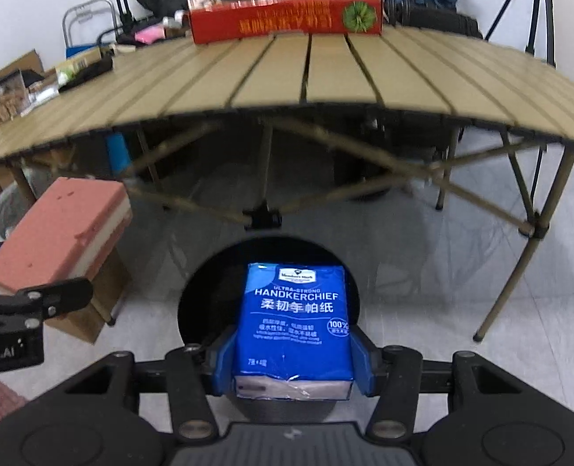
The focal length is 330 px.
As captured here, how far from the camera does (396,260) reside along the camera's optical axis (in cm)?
75.3

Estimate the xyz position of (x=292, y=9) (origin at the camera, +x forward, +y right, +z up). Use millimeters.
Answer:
(453, 7, 371)

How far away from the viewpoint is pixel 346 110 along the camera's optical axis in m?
0.227

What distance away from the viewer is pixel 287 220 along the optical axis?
0.890m

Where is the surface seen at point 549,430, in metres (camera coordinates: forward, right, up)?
(0.040, 0.052, -0.038)

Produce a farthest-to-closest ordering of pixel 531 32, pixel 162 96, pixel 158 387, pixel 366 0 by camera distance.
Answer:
pixel 531 32 > pixel 366 0 > pixel 162 96 > pixel 158 387

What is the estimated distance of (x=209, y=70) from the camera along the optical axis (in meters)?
0.344

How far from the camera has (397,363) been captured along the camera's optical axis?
8.3 centimetres

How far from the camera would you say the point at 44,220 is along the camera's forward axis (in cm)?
17.6

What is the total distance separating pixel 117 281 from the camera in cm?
72.7

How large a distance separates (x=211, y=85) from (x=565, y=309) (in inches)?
34.55

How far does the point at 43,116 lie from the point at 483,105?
0.537m

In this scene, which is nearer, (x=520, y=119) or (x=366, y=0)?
(x=520, y=119)

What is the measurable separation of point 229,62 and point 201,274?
275 millimetres

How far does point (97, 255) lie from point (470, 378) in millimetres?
203

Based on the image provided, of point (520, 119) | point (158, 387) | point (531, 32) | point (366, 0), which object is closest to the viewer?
point (158, 387)

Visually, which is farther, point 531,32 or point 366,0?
point 531,32

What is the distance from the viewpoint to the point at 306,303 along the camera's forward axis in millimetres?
142

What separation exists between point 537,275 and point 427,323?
0.370 meters

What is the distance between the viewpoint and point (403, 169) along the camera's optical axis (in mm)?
339

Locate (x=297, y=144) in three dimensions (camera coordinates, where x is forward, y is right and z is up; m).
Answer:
(1.204, 0.039, 0.334)

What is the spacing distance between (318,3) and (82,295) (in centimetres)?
52.7

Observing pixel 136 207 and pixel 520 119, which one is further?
pixel 136 207
